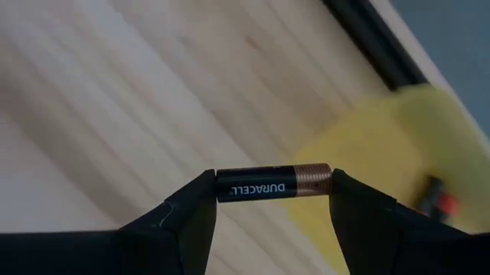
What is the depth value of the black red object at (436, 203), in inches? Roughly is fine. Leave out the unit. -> 9
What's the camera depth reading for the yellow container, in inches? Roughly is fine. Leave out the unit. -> 9
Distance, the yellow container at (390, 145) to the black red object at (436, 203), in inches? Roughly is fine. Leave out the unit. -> 3
